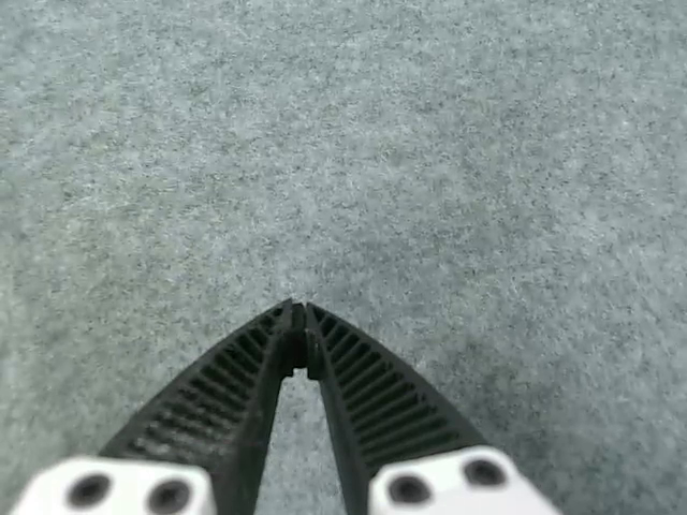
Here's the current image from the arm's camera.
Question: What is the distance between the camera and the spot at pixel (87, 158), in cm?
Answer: about 21.7 centimeters

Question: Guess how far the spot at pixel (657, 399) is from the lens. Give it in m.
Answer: about 0.180 meters

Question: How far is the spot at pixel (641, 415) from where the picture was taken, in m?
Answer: about 0.178 meters

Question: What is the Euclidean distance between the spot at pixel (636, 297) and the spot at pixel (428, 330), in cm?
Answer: about 8.5 centimeters

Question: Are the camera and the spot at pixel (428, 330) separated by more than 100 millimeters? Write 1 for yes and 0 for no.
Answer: 1

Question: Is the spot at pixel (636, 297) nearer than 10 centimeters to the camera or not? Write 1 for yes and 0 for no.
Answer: 0

